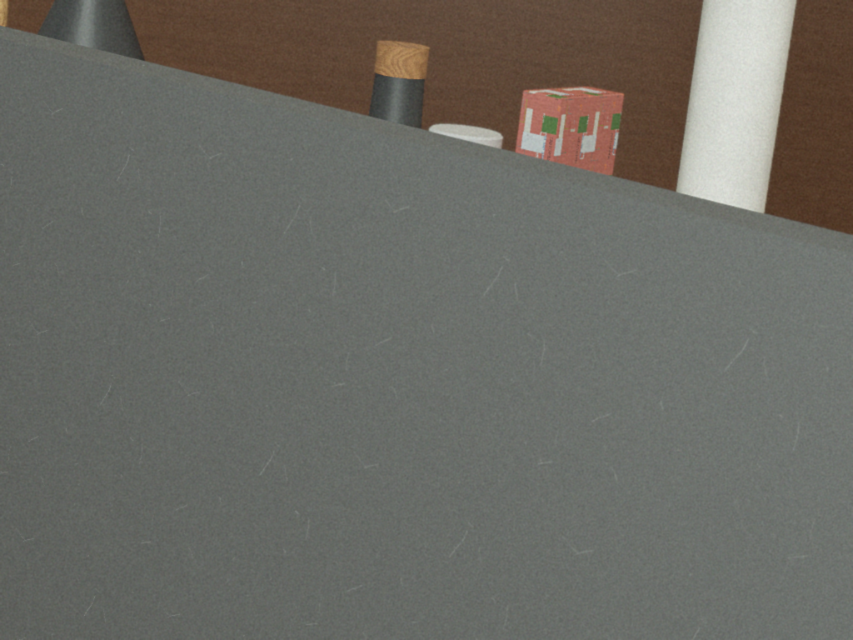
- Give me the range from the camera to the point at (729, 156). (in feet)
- 3.0 ft
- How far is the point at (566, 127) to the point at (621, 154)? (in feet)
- 9.0 ft
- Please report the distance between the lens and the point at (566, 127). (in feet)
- 4.6 ft
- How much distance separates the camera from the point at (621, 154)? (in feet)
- 13.5 ft
